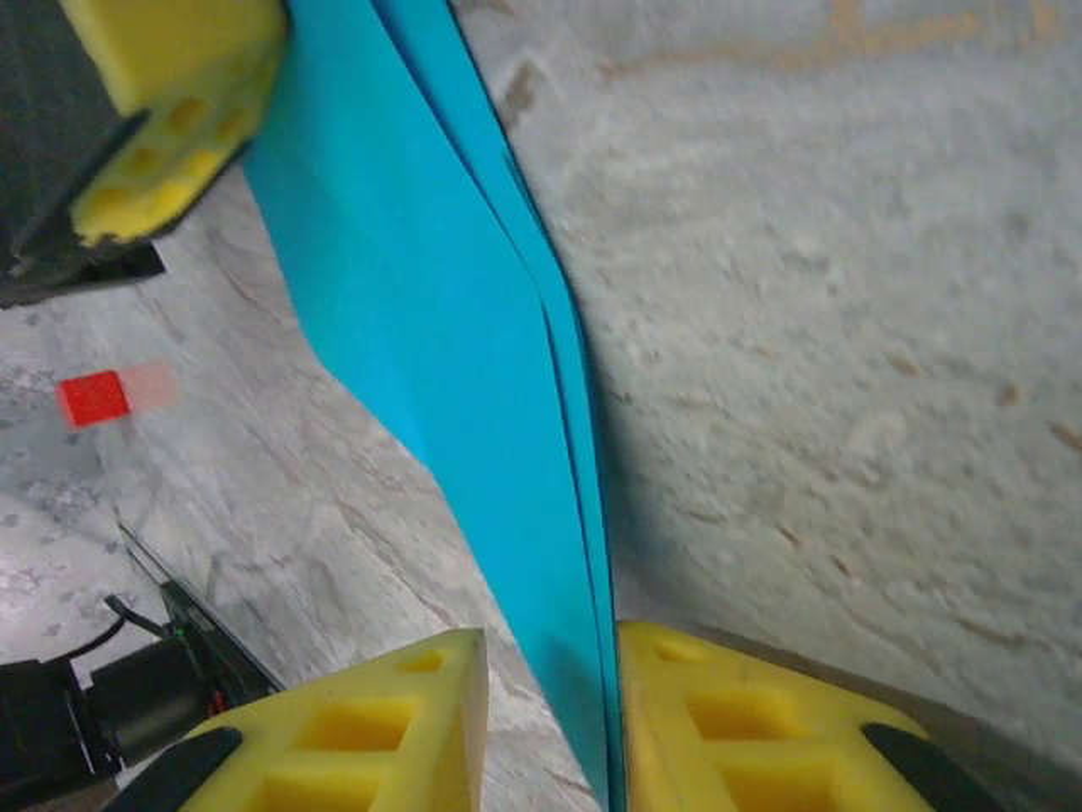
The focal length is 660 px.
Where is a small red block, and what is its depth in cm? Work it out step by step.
Pixel: (92, 398)
Endpoints: (86, 376), (98, 422)
Size in the image = √((98 − 86)² + (422 − 376)²) = 48 px
True size ≈ 2.9 cm
Distance from the camera = focal length × true size / size in the image = 660 × 2.9 / 48 = 39.9 cm
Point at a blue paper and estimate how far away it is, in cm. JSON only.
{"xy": [426, 312], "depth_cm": 12.5}
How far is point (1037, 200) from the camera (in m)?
0.056
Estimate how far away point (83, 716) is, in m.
0.367
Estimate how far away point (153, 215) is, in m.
0.147
